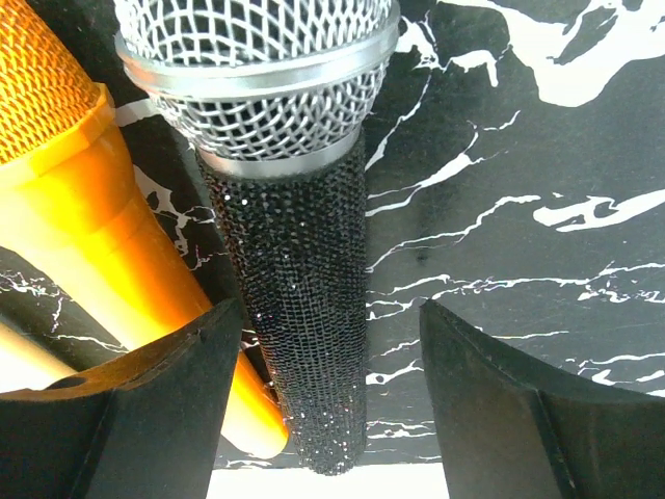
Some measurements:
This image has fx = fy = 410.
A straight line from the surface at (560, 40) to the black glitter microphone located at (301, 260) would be 8.4 cm long.
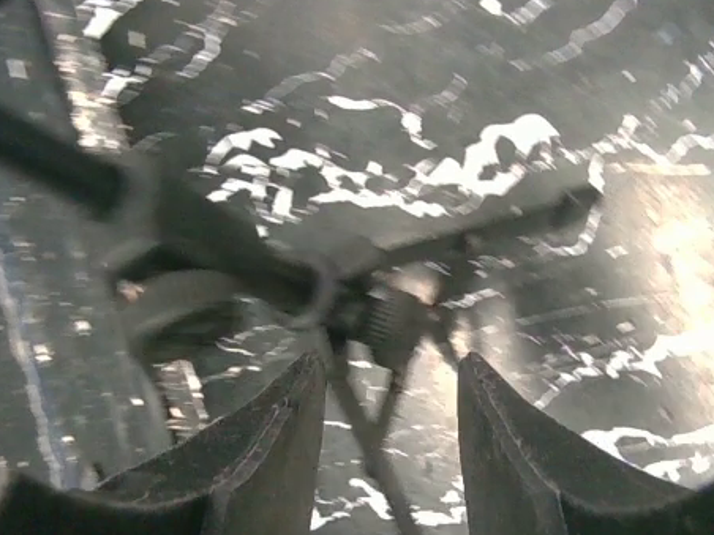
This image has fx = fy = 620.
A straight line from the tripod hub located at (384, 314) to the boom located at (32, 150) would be 10.1 cm long.
